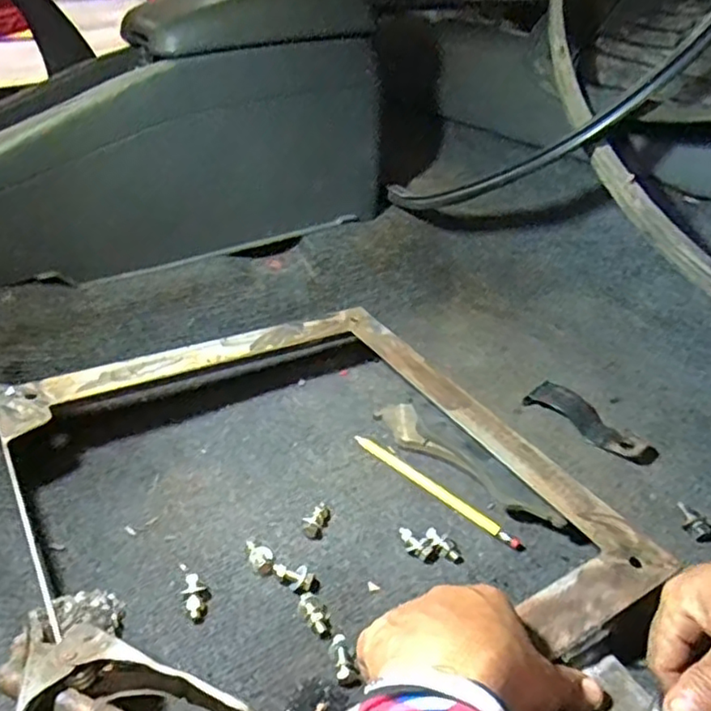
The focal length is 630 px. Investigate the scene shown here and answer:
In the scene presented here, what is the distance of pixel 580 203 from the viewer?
0.735 meters

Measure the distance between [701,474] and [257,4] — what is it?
61.3 cm

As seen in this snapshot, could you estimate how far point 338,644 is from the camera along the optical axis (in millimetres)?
422

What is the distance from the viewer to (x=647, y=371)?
684mm

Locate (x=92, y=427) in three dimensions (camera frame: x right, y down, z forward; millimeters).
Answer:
(-245, 67, 586)

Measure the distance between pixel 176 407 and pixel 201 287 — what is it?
0.416 feet

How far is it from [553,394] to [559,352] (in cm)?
11.3

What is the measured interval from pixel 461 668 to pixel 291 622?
0.683ft

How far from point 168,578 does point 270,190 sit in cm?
43.6

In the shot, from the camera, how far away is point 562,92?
630 mm

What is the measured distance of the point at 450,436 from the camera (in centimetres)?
56.7

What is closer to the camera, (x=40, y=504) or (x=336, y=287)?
(x=40, y=504)

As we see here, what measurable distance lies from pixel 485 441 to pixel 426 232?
0.377m

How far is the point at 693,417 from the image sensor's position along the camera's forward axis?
638 mm

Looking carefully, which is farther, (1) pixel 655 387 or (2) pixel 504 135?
(2) pixel 504 135

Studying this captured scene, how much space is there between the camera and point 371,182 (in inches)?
30.30

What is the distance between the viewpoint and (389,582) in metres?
0.469

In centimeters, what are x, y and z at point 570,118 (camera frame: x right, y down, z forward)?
(21.7, -23.9, 63.4)

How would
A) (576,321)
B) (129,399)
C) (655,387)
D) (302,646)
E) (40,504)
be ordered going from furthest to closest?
(576,321)
(655,387)
(129,399)
(40,504)
(302,646)

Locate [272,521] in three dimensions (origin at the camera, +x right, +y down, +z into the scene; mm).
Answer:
(-67, 133, 506)

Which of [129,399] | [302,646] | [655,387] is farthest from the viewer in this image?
[655,387]

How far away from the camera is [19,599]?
41.9cm

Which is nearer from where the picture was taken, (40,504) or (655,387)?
(40,504)
